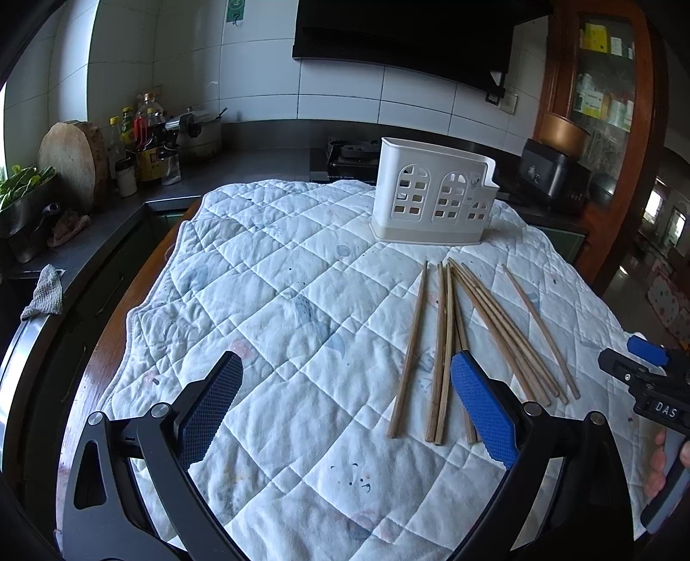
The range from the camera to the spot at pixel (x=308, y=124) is 91.6 cm.
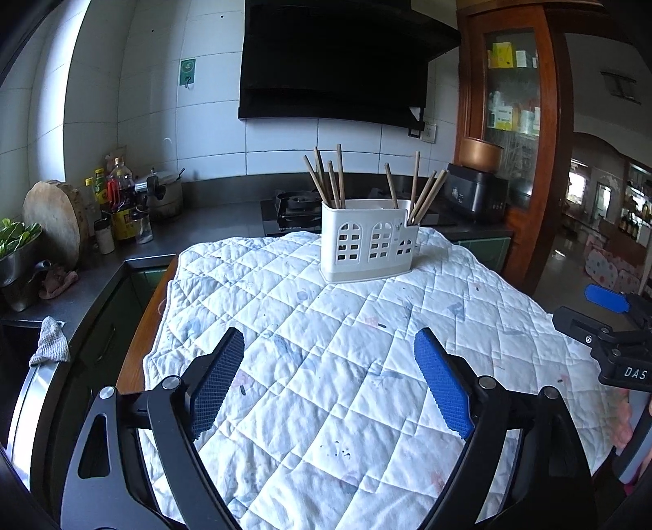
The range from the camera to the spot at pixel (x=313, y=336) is 34.3 cm.
